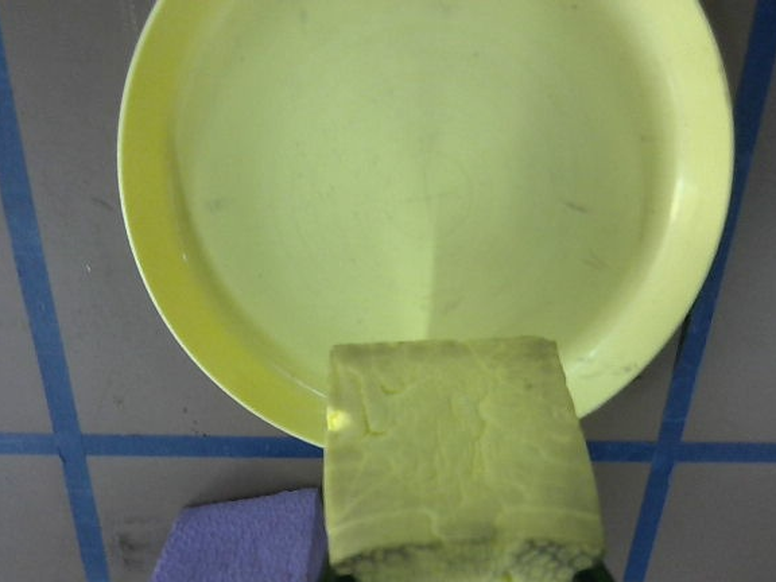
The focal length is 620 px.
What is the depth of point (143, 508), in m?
0.255
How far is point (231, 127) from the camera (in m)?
0.193
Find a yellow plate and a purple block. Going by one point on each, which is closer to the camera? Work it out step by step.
Yellow plate: pixel (352, 171), depth ≈ 20.1 cm
Purple block: pixel (237, 553), depth ≈ 22.8 cm
Depths: 20.1 < 22.8
Closer: yellow plate
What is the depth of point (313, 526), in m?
0.233
